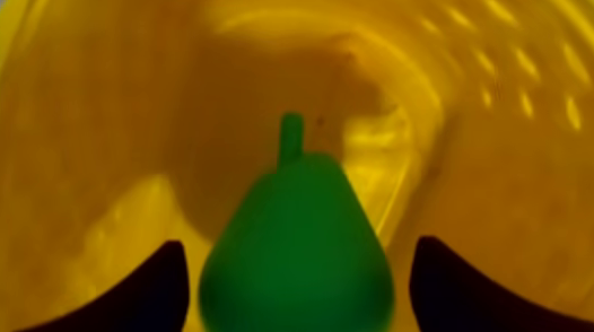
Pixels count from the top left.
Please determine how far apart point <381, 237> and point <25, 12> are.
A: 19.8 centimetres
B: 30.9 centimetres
A
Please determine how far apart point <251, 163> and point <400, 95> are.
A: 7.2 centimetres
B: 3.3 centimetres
A
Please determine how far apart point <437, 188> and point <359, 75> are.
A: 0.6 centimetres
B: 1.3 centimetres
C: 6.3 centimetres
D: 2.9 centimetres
C
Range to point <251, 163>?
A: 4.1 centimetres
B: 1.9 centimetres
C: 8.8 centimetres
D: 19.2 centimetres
D
